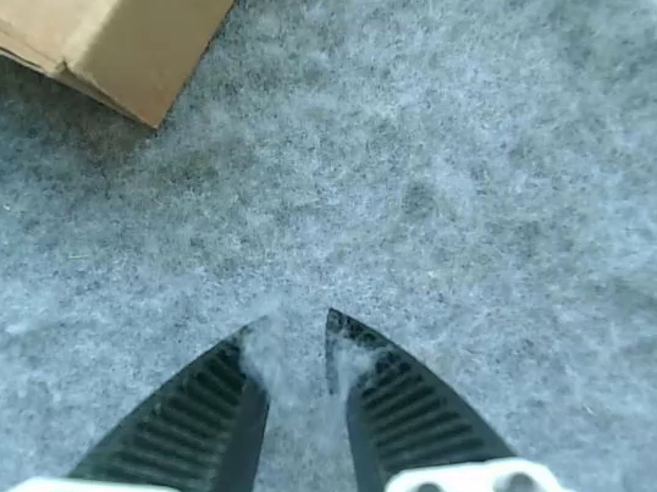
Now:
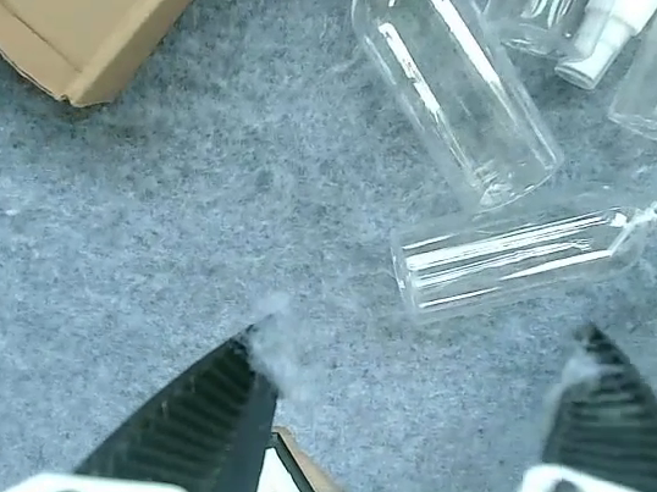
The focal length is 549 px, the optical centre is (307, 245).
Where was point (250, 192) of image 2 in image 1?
[396, 225]
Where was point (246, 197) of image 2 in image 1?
[390, 235]
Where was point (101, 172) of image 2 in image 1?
[153, 244]
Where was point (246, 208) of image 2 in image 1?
[394, 254]
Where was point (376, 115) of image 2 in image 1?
[589, 49]
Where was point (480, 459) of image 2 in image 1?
out of view
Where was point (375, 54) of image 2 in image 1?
out of view
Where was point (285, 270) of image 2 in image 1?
[487, 358]
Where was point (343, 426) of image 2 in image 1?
out of view
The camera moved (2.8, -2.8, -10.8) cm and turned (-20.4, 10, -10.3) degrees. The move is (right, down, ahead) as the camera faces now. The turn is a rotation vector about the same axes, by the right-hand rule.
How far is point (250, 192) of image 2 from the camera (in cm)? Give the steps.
Same point in image 1: (396, 225)
Lens distortion: small
Without the rotation = (396, 225) rotated by (20.4, -10, 10.3) degrees = (323, 29)
Parallax in y = 29 - 192 = -163 px
Pixels from centre = 29 - 245 = -216 px
Depth = (focal length * move down - pixels from centre * move ahead) / parallax = (549 * (-2.8) - (-216) * (-10.8)) / (-163) = (-1537.2 - 2332.8) / (-163) = -3870 / (-163) = 23.7 cm
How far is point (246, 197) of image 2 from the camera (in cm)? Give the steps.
Same point in image 1: (390, 235)
Lens distortion: small
Without the rotation = (390, 235) rotated by (20.4, -10, 10.3) degrees = (314, 39)
Parallax in y = 39 - 197 = -158 px
Pixels from centre = 39 - 245 = -206 px
Depth = (focal length * move down - pixels from centre * move ahead) / parallax = (549 * (-2.8) - (-206) * (-10.8)) / (-158) = (-1537.2 - 2224.8) / (-158) = -3762 / (-158) = 23.8 cm
